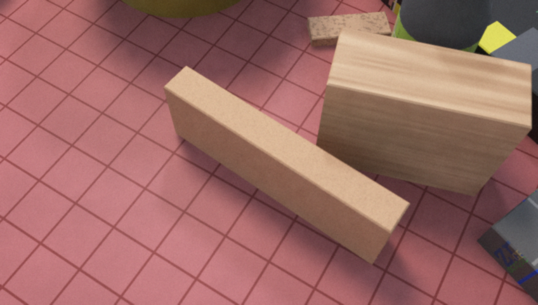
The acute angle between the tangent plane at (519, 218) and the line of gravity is 90°.
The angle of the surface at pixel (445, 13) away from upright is 26°.
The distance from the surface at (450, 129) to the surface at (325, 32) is 5 inches.
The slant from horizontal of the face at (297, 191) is 90°.
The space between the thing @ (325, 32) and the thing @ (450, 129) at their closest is 2 inches.
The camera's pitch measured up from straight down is 30°.
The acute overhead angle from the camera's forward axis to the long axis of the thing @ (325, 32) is 82°.
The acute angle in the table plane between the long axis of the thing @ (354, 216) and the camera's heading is 55°.
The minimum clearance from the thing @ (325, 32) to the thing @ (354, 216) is 4 inches.
